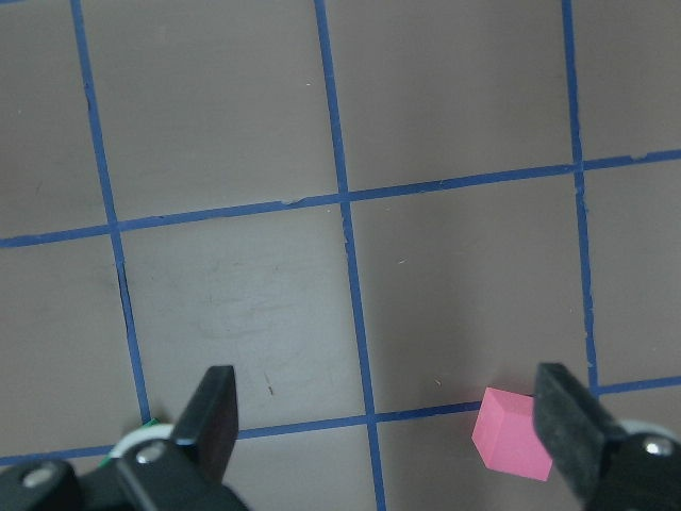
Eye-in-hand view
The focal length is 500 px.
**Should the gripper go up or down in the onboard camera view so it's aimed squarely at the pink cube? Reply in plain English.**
Direction: down.

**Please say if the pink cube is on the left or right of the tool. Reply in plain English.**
Confirmed: right.

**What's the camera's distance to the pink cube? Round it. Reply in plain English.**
Close to 0.47 metres.

